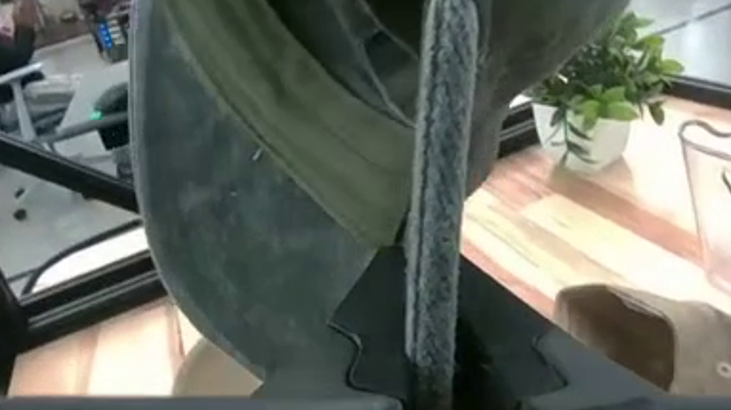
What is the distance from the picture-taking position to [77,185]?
0.525m

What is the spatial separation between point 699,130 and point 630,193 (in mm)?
148

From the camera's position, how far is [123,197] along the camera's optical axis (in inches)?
21.16

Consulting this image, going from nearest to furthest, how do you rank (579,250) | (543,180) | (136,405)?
(136,405) → (579,250) → (543,180)

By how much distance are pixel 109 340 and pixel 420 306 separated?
531mm

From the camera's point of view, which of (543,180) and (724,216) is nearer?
(724,216)

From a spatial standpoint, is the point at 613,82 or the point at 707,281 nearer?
the point at 707,281

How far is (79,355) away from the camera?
531 millimetres

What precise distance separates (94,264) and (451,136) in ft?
2.119

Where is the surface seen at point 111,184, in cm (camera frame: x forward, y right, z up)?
(53.2, -21.9, 1.9)

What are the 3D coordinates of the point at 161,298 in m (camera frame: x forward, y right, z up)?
(0.580, -0.190, -0.086)

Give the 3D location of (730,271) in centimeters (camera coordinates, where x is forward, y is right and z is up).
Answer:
(41.5, 24.1, -4.4)

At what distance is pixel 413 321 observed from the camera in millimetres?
74

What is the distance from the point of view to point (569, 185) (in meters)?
0.581

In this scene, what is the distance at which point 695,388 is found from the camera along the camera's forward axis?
0.999 feet

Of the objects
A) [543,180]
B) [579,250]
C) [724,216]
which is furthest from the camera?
[543,180]

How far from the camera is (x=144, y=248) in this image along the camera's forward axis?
640 mm

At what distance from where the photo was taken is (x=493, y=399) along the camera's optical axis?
0.222 ft

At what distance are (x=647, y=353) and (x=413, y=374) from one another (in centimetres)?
29.5

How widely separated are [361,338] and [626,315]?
0.932 feet

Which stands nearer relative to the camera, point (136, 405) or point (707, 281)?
point (136, 405)

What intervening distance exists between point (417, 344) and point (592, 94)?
20.21 inches

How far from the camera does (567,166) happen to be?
59.6 cm
